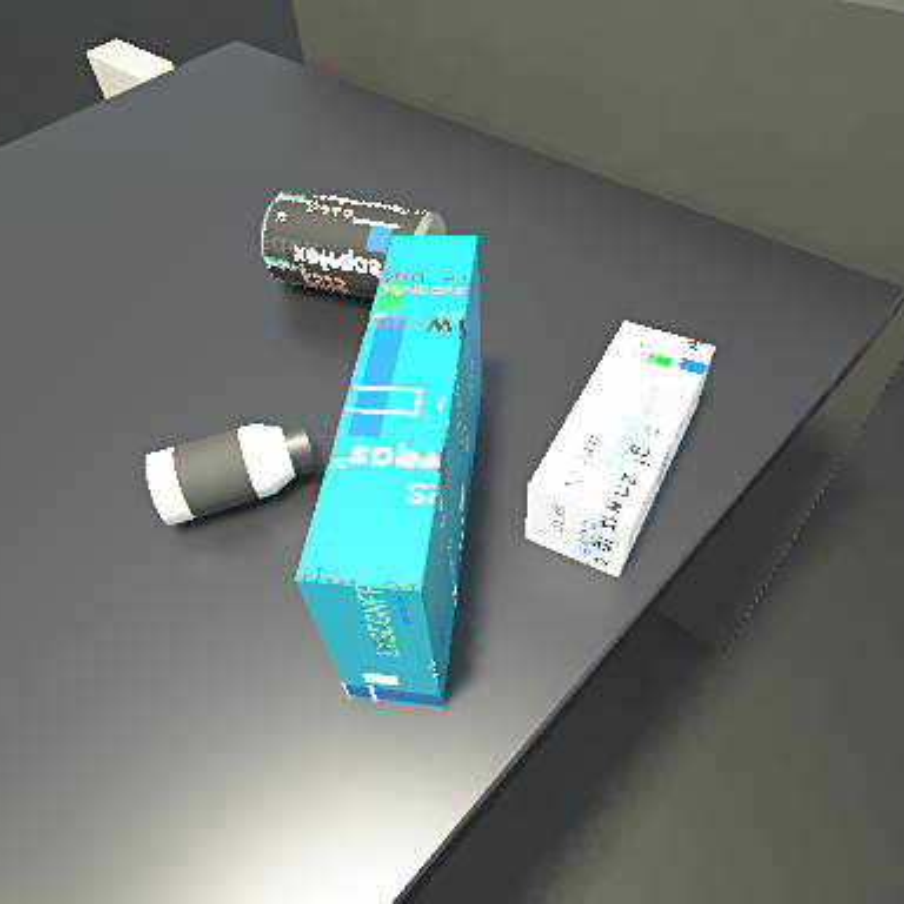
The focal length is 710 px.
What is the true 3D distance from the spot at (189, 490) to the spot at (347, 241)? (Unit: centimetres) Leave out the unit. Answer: 20.5
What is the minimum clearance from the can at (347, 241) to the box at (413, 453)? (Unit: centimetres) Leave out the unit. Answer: 6.1
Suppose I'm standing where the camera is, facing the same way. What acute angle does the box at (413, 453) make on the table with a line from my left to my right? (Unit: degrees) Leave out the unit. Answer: 83
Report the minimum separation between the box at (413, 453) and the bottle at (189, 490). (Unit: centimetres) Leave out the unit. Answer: 4.2
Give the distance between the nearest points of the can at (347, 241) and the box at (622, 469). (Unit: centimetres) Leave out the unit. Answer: 14.1
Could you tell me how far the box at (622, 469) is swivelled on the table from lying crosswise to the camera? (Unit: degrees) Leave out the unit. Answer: 61
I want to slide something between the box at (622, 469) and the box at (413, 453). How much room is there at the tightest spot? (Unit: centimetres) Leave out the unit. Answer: 3.4
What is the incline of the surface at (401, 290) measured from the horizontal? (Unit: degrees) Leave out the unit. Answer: 0
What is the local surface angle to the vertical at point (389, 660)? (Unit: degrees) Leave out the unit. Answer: 0
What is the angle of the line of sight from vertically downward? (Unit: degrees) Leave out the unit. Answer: 39
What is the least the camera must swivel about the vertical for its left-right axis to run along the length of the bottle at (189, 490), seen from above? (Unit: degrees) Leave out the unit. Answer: 19
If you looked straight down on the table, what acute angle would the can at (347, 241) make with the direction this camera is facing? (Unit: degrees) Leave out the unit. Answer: 66
